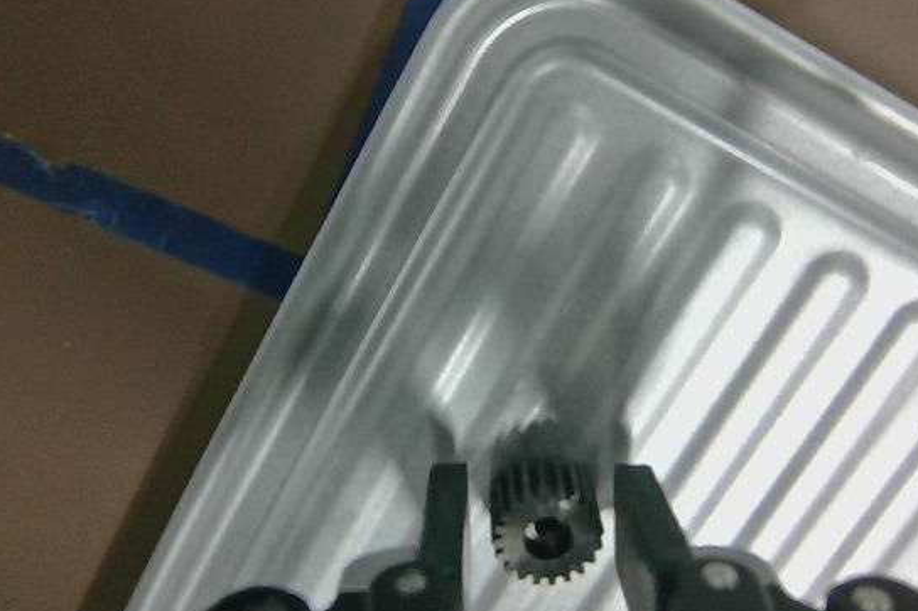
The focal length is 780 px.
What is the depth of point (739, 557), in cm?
16.3
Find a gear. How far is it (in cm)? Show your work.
Position in the image: (544, 513)
Opposite edges: (542, 459), (549, 582)
Size in the image = sqrt((549 - 542)^2 + (582 - 459)^2) = 123 px
Actual size: about 2.3 cm
Depth = focal length * actual size / size in the image = 780 * 2.3 / 123 = 14.6 cm
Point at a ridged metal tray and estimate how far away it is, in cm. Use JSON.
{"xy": [631, 218], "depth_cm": 14.6}
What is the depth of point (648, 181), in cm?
14.5
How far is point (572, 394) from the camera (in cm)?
15.4
